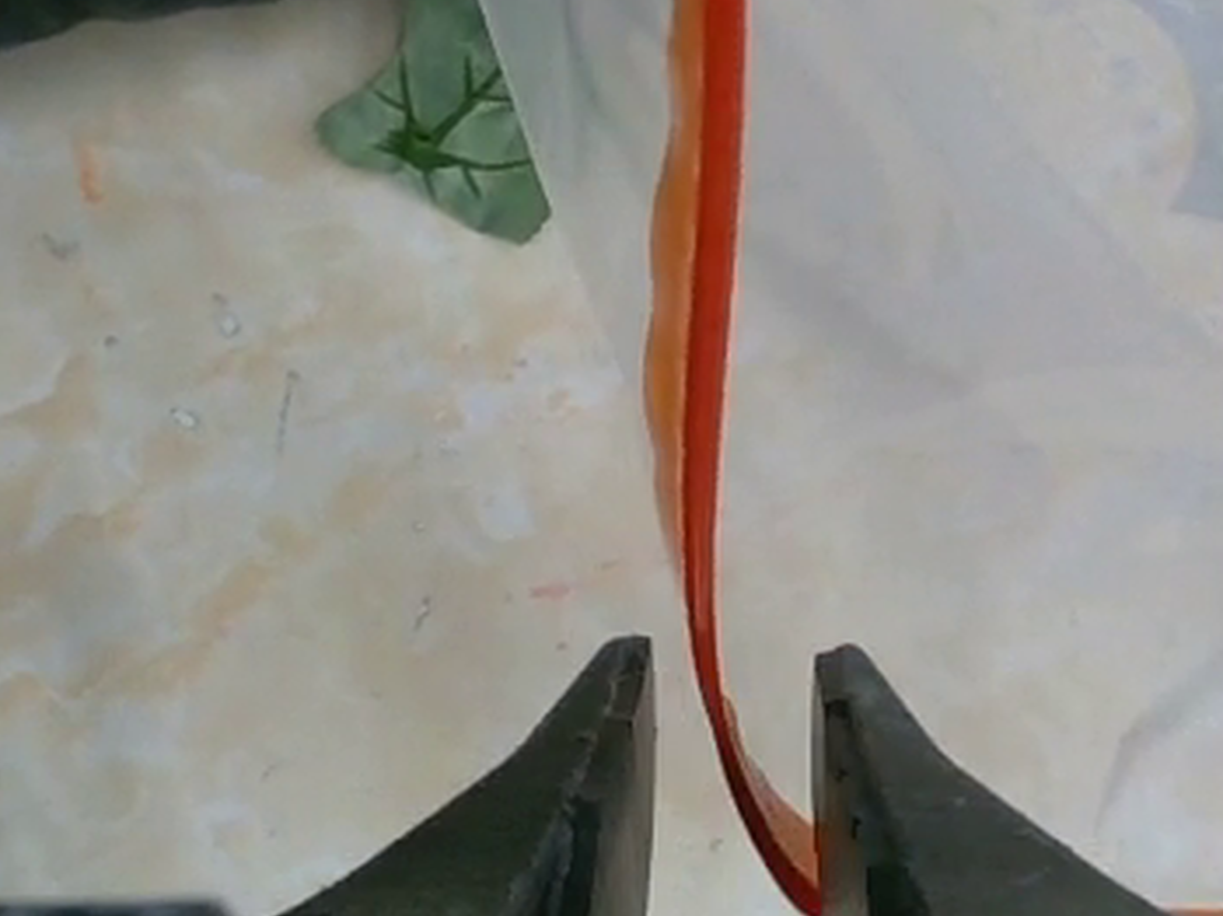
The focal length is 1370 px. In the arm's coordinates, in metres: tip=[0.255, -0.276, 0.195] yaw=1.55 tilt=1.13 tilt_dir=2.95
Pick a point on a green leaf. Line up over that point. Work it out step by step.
Green leaf: pixel (435, 120)
Spot straight below the gripper: (494, 756)
Error right in the picture ≈ -0.022 m
Error up in the picture ≈ 0.151 m
Picture right, in the arm's axes = (cos(yaw), sin(yaw)) = (cos(1.55), sin(1.55)) = (0.021, 1.000)
Picture up, in the arm's axes = (-sin(yaw), cos(yaw)) = (-1.000, 0.021)
Move = error right * picture right + error up * picture up = -0.022 * (0.021, 1.000) + 0.151 * (-1.000, 0.021) = (-0.151, -0.019) m
New position = tip + move = (0.255, -0.276) + (-0.151, -0.019) = (0.104, -0.295) m
Distance to move = sqrt((-0.151)^2 + (-0.019)^2) = 0.152 m
Lined up before moving (within 0.02 m)? 0.152 >= 0.02, so no
